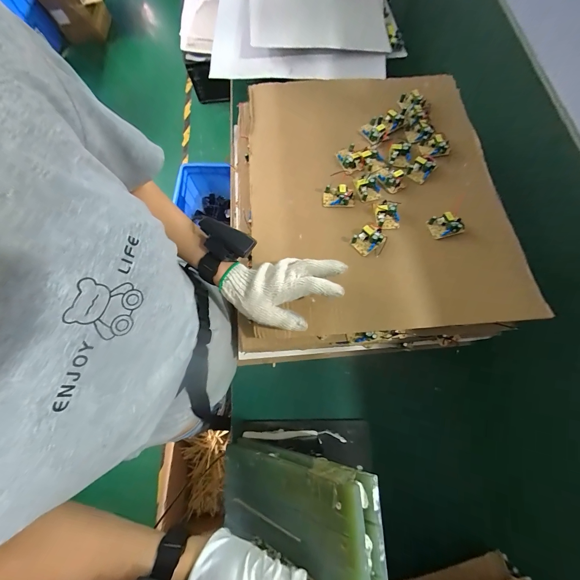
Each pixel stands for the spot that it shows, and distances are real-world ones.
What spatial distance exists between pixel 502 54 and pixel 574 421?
0.782 meters

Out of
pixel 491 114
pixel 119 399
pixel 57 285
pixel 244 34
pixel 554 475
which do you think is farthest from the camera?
pixel 491 114

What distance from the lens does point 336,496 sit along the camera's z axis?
0.812 feet

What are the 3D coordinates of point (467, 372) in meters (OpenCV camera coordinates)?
(0.336, 0.156, 0.505)

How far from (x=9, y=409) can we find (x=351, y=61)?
2.820 feet

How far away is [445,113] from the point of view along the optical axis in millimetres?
514

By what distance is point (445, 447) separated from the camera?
1.687 feet

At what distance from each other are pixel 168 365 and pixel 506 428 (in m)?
0.578

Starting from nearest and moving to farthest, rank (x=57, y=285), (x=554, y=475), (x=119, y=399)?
(x=57, y=285) → (x=119, y=399) → (x=554, y=475)

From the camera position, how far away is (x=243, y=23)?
664 millimetres

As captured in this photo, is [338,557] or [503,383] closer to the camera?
[338,557]

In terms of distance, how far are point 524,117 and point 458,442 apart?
76.0 centimetres

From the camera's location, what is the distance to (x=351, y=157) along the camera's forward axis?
0.462 m

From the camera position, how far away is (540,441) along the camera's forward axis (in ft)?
1.485

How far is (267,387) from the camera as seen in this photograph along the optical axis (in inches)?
22.84

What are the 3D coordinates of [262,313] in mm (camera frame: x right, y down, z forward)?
(-35, 30, 341)

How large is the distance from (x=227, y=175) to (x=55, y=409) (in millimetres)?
1182

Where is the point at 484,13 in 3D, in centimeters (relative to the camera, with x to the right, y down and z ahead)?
(37.2, -53.0, 51.1)

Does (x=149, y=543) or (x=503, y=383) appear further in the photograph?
(x=503, y=383)

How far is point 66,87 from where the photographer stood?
0.196 m

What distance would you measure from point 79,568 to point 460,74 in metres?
1.154

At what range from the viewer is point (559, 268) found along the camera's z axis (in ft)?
2.501

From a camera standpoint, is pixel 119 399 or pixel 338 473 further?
pixel 338 473
